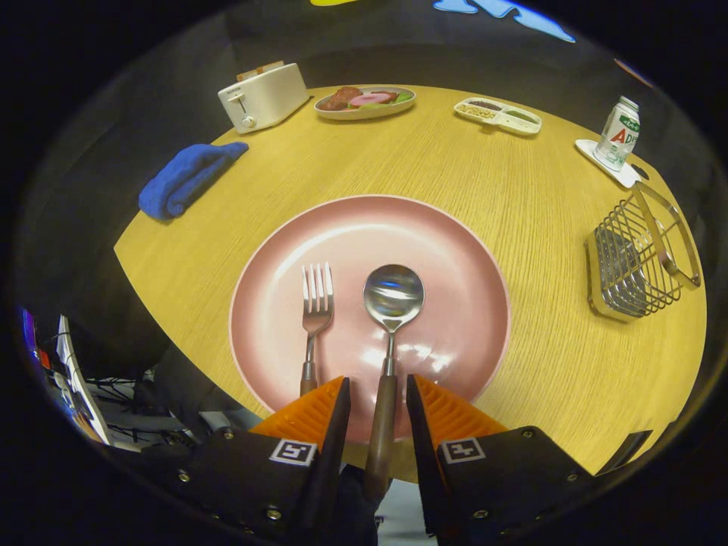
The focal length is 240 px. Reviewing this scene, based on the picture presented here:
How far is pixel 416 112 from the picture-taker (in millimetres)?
373

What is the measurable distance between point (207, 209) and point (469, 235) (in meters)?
0.351

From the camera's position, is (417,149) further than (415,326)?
Yes

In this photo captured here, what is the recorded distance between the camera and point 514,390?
14.2cm

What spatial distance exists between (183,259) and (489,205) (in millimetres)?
387

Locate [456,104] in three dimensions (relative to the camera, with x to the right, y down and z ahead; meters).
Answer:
(0.194, -0.437, 0.386)

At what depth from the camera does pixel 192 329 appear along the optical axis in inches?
8.35

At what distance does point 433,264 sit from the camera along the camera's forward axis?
0.198 m

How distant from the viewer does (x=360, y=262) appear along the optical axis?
0.214 meters

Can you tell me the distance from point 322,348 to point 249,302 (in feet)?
0.269

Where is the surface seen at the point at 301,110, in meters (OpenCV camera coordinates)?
(-0.161, -0.449, 0.445)

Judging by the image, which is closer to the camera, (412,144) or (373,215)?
(373,215)

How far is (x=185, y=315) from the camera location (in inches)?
8.73

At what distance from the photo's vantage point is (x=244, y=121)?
1.224 feet

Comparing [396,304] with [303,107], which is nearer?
[396,304]

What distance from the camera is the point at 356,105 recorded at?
0.364m

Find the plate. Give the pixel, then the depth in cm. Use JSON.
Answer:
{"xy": [436, 250], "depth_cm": 20.0}

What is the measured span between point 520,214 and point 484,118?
0.269 m
